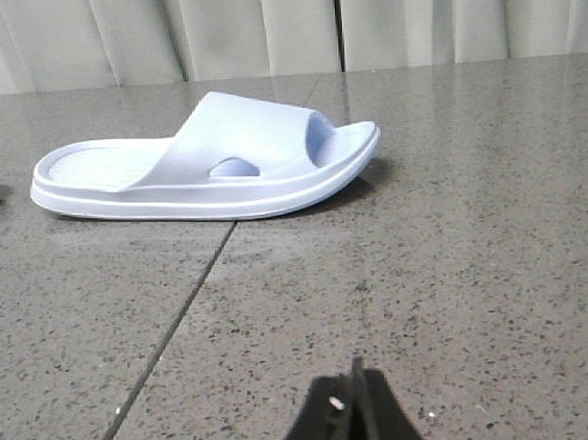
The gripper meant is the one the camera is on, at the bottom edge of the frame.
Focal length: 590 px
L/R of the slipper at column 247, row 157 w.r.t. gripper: Left.
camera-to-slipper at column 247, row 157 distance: 36.3 cm.
